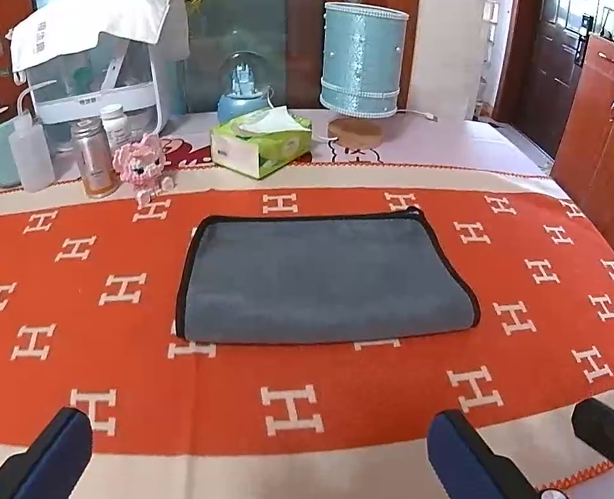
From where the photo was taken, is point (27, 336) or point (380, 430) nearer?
point (380, 430)

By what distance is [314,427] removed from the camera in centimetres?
30.1

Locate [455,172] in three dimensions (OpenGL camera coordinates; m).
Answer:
(0.257, 0.137, -0.656)

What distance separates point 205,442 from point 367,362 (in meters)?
0.161

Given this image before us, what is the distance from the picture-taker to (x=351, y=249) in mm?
456

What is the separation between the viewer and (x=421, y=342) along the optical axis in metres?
0.377

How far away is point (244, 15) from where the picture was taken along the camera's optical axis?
0.732 m

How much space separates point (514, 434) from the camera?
0.301 meters

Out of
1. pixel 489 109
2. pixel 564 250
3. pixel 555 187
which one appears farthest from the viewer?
pixel 489 109

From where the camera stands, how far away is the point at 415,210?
21.34 inches

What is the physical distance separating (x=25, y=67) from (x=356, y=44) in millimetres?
549

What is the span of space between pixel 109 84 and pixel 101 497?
63.4 cm

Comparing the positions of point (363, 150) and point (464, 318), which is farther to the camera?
point (363, 150)

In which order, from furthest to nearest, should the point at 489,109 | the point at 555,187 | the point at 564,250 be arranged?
the point at 489,109, the point at 555,187, the point at 564,250

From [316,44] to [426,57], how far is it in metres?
0.239

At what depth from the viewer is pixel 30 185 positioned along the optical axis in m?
0.544

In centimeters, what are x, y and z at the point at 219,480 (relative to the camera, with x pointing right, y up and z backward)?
(-6.2, -17.2, -25.9)

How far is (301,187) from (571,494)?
50.6 centimetres

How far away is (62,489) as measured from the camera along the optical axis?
74 mm

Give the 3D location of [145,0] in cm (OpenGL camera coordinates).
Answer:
(-24.4, 42.0, -52.8)

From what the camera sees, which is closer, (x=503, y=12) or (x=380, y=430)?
(x=380, y=430)

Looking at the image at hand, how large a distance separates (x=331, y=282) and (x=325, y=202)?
0.549ft

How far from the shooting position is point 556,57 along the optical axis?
2429 mm
